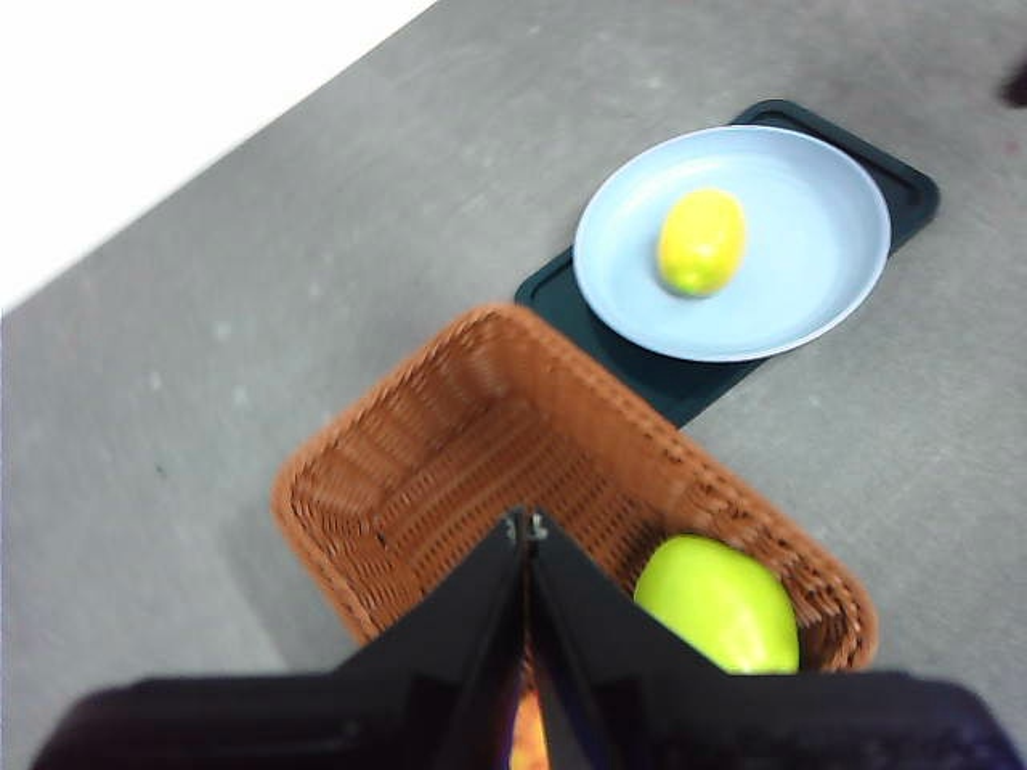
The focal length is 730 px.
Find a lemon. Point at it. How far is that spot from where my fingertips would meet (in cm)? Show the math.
Where the fingertips would meet: pixel (525, 533), depth ≈ 13.3 cm
Lemon: pixel (700, 247), depth ≈ 45.9 cm
Ahead = object depth - fingertip depth = 45.9 - 13.3 = 32.6 cm
Right of the fingertips ≈ 11.0 cm
Down from the fingertips ≈ -11.4 cm
Distance = √(ahead² + right² + down²) = √(32.6² + 11.0² + (-11.4)²) = 36.2 cm
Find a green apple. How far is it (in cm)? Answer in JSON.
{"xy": [703, 589], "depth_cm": 32.7}
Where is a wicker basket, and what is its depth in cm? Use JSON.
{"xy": [501, 417], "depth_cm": 48.2}
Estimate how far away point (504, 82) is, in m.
0.664
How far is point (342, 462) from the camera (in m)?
0.451
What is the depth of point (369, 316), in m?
0.564
